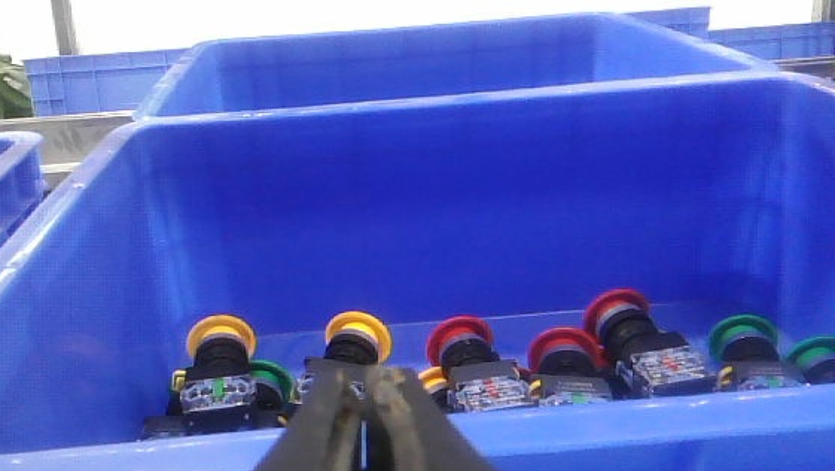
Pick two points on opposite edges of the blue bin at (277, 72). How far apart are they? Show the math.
Physical size: about 42.9 cm
Edge pixels: (160, 81), (703, 41)
Apparent size = sqrt((703 - 160)^2 + (81 - 41)^2) = 544 px
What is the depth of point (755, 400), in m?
0.178
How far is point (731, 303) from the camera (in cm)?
51.5
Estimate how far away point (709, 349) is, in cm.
45.0
